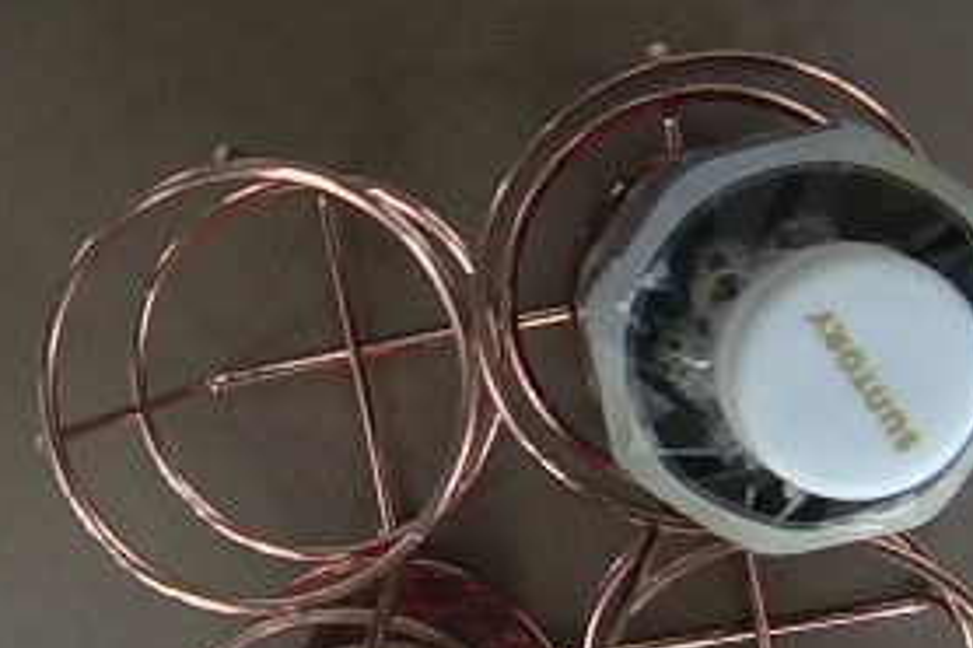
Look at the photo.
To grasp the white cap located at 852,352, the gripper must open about 3.4 centimeters.
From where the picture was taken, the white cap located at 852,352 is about 20.8 centimeters away.
